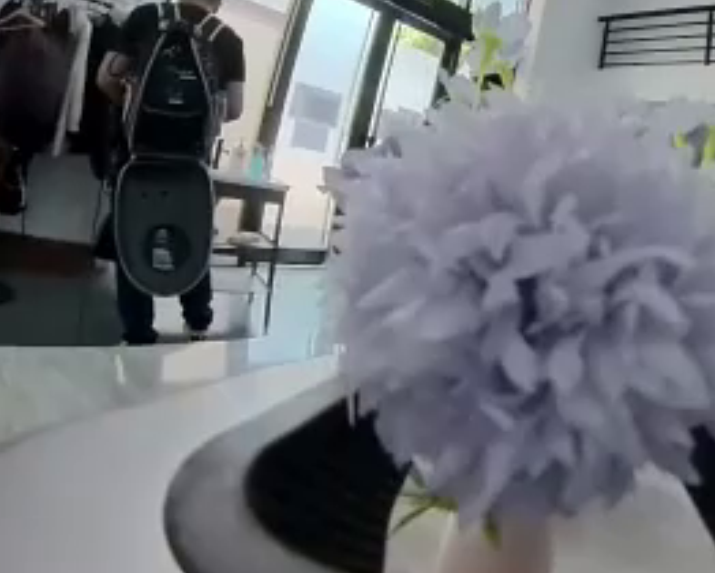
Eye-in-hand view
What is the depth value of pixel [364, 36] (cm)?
Roughly 342.2 cm from the viewpoint.
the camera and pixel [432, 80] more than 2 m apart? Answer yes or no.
yes
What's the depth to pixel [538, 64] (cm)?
Approximately 397.7 cm.
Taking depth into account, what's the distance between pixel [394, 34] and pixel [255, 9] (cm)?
131.7 cm or so.
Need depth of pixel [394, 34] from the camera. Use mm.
About 3510 mm from the camera.
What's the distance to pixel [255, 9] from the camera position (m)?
Its depth is about 2.985 m.
